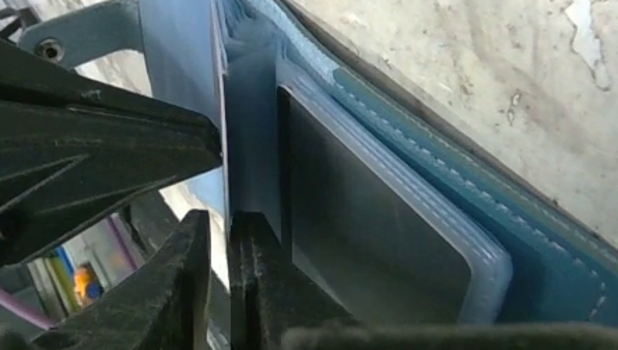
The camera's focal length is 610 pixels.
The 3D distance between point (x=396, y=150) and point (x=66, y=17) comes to 14.2 centimeters.
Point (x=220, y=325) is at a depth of 31.2 centimeters.
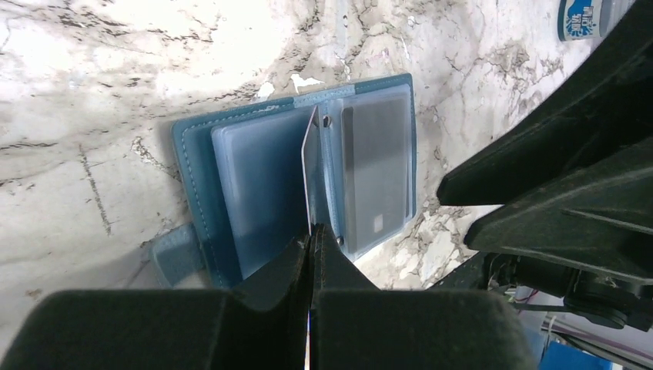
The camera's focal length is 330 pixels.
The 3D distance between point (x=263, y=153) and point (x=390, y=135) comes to 9.1 centimeters.
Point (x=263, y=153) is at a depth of 14.3 centimeters.
